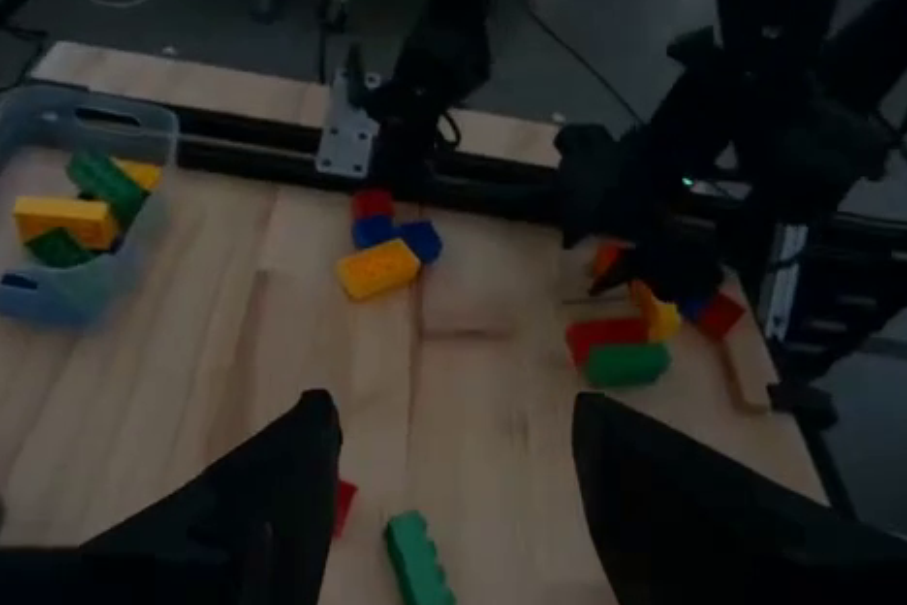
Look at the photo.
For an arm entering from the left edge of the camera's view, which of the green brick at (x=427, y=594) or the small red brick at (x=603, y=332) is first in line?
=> the green brick
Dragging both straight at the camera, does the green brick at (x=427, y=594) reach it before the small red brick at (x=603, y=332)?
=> yes
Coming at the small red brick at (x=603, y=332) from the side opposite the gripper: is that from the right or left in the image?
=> right
